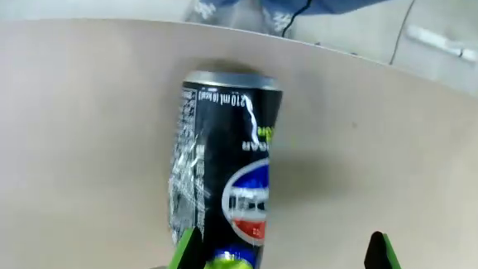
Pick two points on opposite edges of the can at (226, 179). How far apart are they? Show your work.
Actual span ≈ 5.1 cm
Endpoints: (171, 173), (268, 185)
Apparent span = √((268 - 171)² + (185 - 173)²) = 98 px
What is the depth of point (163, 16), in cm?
95.9
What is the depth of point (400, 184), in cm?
25.7
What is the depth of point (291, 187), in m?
0.217
